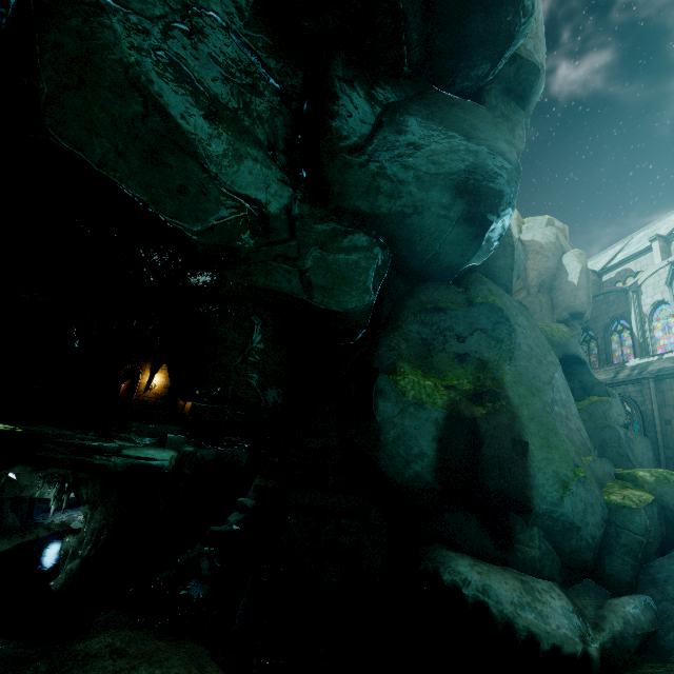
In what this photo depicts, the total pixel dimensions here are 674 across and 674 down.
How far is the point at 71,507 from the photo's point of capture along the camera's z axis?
29.7 metres

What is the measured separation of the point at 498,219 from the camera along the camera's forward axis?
255 inches

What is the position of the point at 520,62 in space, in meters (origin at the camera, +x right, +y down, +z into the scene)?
(4.35, -6.50, 7.98)

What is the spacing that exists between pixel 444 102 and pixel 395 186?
2478 mm

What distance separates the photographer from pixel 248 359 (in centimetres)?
661

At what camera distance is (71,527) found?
2558 cm

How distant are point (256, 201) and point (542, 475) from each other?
6.35 m

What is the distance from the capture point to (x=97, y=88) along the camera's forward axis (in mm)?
4246

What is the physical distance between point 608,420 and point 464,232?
578cm

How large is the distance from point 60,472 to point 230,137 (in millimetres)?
20573

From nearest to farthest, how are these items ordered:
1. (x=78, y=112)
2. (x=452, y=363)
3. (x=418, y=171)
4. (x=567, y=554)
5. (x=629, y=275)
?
1. (x=78, y=112)
2. (x=567, y=554)
3. (x=418, y=171)
4. (x=452, y=363)
5. (x=629, y=275)

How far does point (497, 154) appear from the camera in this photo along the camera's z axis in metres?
6.41

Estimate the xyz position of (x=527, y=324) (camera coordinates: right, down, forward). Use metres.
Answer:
(4.46, -0.28, 7.91)

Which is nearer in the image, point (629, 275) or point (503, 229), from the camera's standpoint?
point (503, 229)

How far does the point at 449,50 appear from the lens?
265 inches

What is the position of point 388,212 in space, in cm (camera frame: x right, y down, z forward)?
(99, -242, 652)

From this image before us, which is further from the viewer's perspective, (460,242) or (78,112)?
(460,242)

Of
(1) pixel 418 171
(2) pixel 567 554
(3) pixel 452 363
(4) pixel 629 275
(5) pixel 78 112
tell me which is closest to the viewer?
(5) pixel 78 112

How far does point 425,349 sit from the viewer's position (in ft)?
23.7

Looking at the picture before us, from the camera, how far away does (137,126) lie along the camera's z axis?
456 cm

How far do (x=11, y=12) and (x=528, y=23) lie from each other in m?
8.20

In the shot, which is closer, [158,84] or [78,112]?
[78,112]

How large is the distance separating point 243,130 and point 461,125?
13.8 ft
